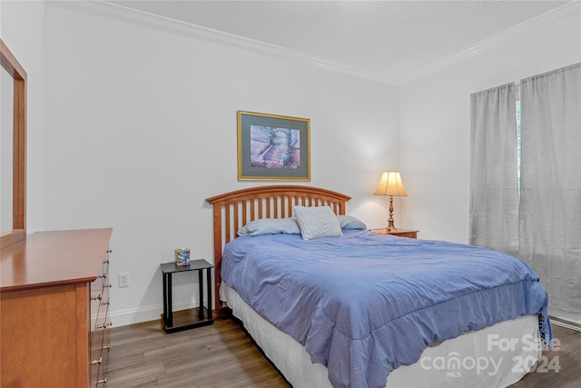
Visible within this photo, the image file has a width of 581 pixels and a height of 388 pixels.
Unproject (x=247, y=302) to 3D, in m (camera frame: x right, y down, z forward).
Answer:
(-0.31, 0.77, 2.29)

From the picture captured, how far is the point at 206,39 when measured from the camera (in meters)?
3.13

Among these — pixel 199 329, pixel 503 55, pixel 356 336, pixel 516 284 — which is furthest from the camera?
pixel 503 55

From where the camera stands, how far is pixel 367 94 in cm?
419

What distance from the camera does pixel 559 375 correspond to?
6.26 feet

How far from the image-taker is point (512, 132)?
310 cm

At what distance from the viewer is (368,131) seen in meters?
4.19

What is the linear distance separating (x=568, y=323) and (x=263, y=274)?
103 inches

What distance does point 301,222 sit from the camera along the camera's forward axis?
9.89 ft

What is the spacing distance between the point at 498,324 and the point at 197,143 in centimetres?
272

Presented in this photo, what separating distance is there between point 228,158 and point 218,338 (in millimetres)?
1658

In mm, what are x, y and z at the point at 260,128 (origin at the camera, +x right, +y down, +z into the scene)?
(-324, -696, 3400)

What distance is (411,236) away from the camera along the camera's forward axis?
3.90 metres

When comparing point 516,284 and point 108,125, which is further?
point 108,125

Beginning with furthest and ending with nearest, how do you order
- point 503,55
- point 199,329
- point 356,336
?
point 503,55, point 199,329, point 356,336

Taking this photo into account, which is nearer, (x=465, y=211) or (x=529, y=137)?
(x=529, y=137)

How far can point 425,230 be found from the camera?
408cm

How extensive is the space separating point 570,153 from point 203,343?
3338 mm

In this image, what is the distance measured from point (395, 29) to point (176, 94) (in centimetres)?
220

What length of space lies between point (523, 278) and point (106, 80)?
11.1 feet

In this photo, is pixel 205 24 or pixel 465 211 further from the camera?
pixel 465 211

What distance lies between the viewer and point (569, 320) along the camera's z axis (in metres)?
2.70

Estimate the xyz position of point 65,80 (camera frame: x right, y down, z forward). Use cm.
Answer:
(-181, -91, 257)
